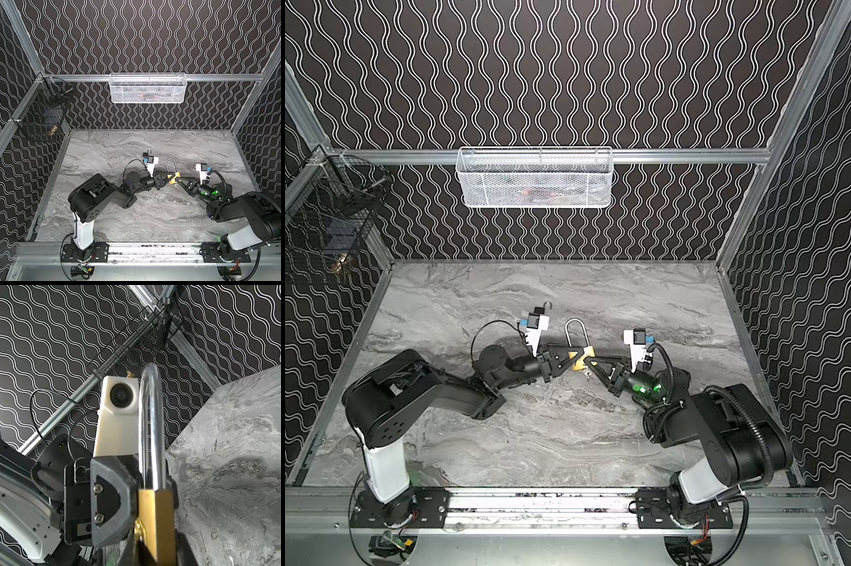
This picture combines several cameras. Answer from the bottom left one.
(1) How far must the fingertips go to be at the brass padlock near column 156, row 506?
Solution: ~1.3 in
